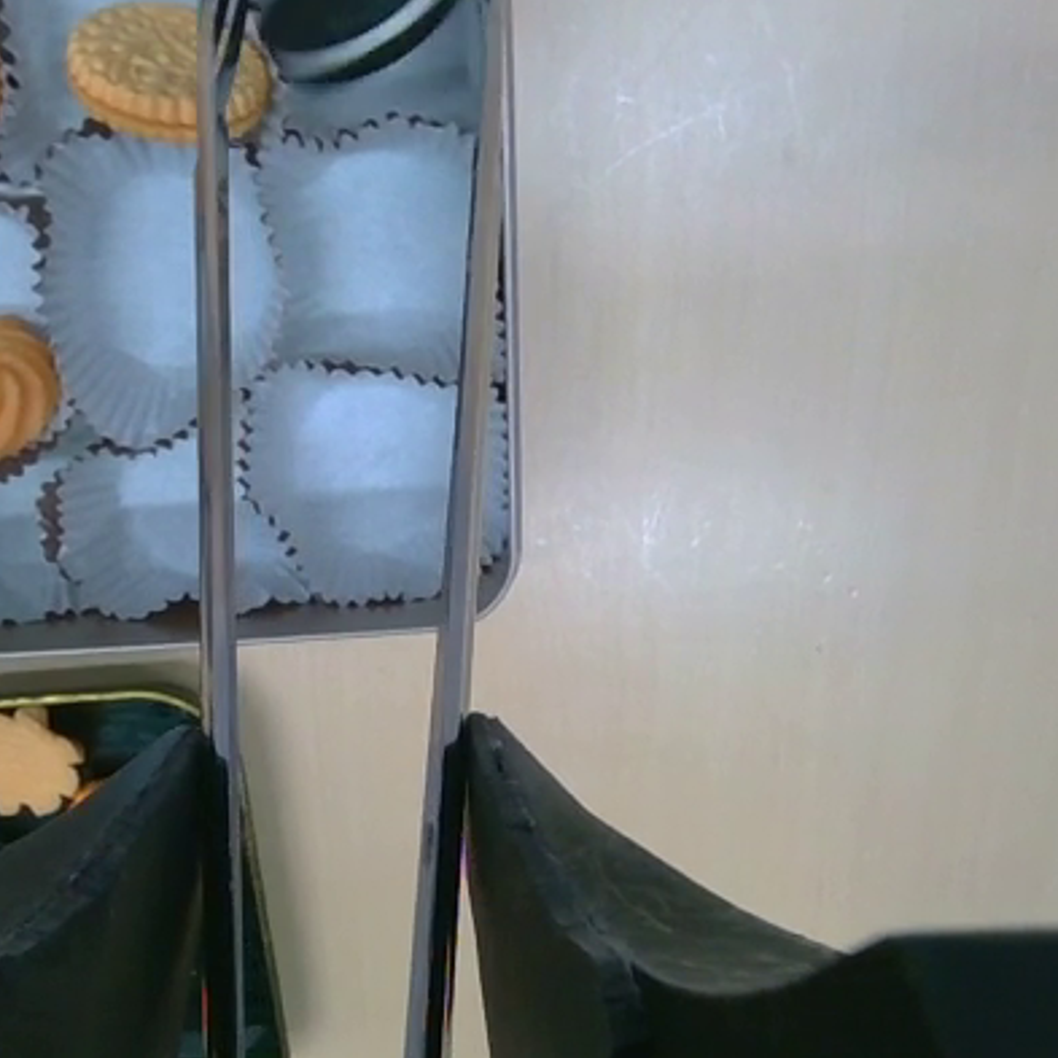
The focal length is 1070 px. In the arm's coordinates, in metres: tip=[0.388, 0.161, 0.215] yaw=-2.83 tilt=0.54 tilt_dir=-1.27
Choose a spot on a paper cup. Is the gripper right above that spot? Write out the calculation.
Paper cup: pixel (348, 445)
Where the gripper would land: (355, 493)
Offset right in the image ≈ -0.002 m
Offset up in the image ≈ 0.013 m
Image right, in the arm's axes = (cos(yaw), sin(yaw)) = (cos(-2.83), sin(-2.83)) = (-0.952, -0.307)
Image up, in the arm's axes = (-sin(yaw), cos(yaw)) = (0.307, -0.952)
Move = offset right × image right + offset up × image up = -0.002 × (-0.952, -0.307) + 0.013 × (0.307, -0.952) = (0.006, -0.012) m
Goal = tip + move = (0.388, 0.161) + (0.006, -0.012) = (0.394, 0.149) m
Distance to move = √(0.006² + (-0.012)²) = 0.013 m
Lined up (within 0.02 m)? 0.013 < 0.02, so yes
